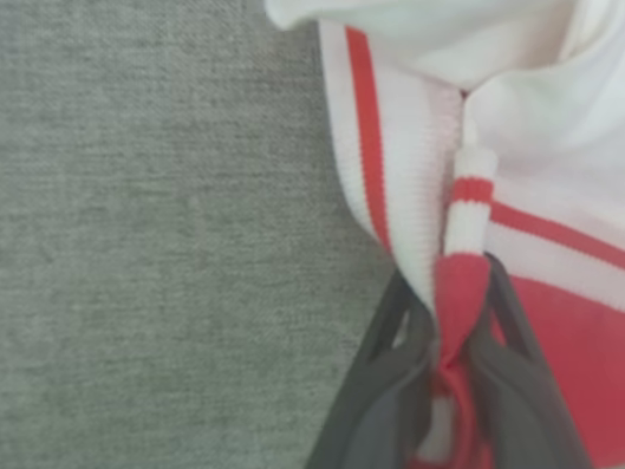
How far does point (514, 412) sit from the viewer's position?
2.65 inches

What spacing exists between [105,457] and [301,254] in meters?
0.055

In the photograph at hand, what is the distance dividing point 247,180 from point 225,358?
0.123 feet

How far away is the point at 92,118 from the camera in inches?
5.05

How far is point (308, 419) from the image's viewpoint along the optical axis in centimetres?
13.0

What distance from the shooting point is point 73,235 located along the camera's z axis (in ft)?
0.421

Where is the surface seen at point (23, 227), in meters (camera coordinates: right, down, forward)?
(-0.054, -0.002, 0.128)

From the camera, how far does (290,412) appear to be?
0.130 m

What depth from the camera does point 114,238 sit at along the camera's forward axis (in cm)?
12.8

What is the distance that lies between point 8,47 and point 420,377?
0.104 metres

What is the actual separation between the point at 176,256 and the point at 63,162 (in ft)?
0.091

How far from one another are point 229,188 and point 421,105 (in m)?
0.047

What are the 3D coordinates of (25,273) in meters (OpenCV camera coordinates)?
(-0.053, 0.007, 0.128)

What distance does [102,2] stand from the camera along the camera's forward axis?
12.9 cm

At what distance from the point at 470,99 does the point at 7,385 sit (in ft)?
0.339

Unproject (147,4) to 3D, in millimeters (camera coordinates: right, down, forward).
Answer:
(-33, -47, 129)

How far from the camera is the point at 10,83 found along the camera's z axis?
0.420 feet

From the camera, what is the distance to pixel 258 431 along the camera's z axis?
13.0cm
